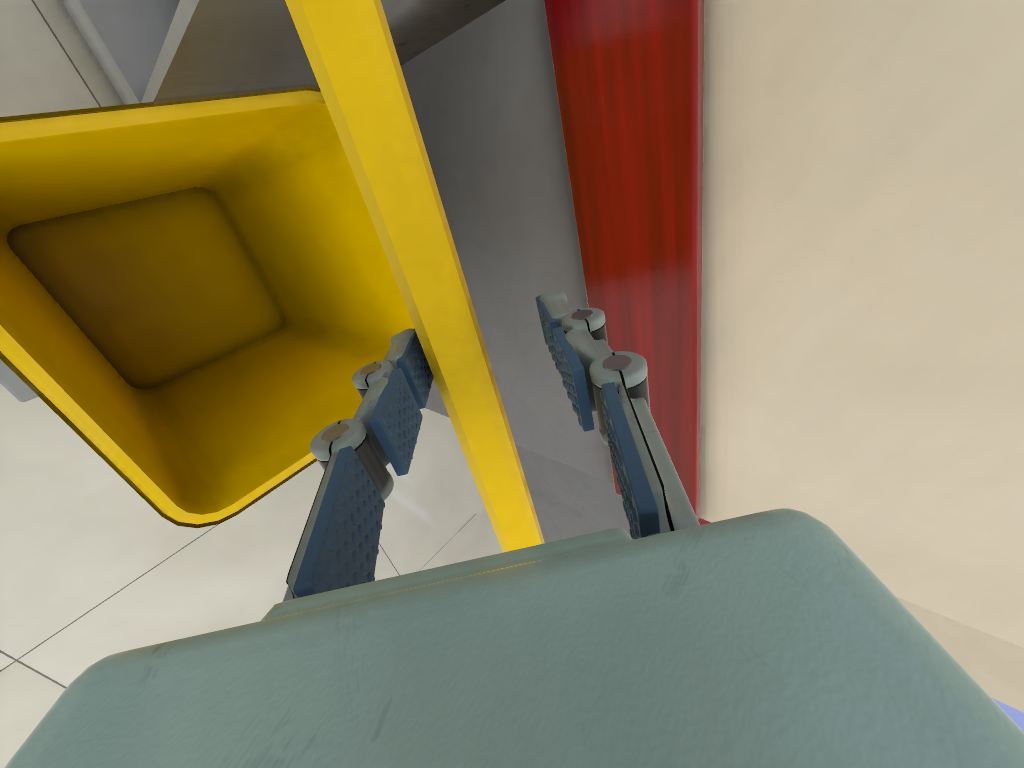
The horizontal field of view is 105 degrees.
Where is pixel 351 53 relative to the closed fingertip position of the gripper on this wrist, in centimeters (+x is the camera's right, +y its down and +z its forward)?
(-3.3, -8.0, -5.8)

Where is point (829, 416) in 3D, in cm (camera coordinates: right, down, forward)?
(33.2, 3.4, 41.1)

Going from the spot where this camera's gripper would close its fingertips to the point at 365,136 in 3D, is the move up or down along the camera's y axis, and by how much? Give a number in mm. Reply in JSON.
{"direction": "up", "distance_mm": 63}

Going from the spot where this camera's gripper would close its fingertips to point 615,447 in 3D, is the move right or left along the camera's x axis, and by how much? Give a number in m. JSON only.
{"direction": "right", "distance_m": 0.036}

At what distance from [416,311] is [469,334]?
23 millimetres

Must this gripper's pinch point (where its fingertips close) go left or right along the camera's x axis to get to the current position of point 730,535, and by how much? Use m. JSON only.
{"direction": "right", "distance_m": 0.036}

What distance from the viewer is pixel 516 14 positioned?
40.4cm

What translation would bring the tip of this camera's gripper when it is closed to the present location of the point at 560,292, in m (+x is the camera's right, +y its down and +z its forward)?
(0.033, -0.027, 0.004)

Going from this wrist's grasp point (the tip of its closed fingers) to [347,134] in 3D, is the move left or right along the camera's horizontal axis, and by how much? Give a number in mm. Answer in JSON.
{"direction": "left", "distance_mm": 38}

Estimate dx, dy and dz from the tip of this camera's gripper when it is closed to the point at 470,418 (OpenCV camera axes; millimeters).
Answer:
(-6, 28, 6)

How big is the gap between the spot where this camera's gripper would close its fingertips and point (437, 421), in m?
1.171

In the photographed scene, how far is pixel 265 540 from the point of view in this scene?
3.219ft

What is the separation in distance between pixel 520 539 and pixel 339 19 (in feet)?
0.733

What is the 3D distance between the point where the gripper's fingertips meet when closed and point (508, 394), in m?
0.619

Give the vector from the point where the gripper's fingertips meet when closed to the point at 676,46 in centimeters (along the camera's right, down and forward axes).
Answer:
(14.5, -26.0, 14.8)

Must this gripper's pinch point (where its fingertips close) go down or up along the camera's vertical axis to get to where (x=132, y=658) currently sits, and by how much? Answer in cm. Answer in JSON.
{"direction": "down", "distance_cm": 4.7}

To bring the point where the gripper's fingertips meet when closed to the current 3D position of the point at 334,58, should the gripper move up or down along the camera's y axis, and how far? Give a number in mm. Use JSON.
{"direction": "up", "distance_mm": 79}

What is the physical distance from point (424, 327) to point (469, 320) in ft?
0.059

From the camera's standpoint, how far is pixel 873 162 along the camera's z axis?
11.63 inches

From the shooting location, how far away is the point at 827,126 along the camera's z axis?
11.86 inches
